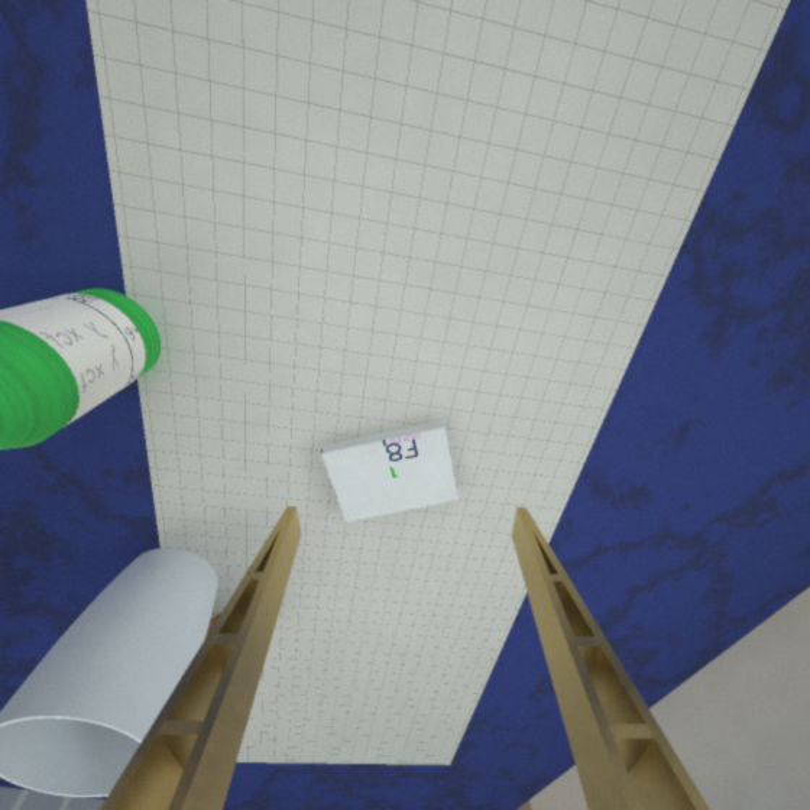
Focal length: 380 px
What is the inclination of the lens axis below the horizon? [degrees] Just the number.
64
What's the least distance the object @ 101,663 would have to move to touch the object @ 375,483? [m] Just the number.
0.10
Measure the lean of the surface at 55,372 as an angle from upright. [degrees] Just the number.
0
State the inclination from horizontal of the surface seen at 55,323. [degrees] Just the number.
90
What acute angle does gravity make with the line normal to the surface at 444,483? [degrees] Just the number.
0
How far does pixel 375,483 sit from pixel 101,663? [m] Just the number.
0.16
